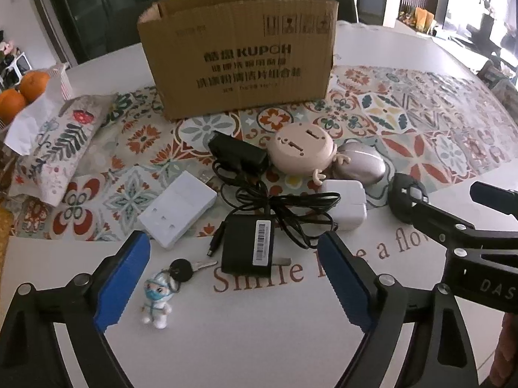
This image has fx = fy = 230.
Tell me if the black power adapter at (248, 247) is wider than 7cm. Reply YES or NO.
NO
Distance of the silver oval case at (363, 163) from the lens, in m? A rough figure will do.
0.21m, roughly.
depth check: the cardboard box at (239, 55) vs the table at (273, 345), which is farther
The cardboard box is more distant.
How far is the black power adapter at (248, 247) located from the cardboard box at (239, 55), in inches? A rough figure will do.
They're about 8in apart.
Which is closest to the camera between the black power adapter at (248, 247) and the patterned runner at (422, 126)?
The black power adapter is nearer.
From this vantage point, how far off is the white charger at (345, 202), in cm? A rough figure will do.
I'd estimate 19cm.
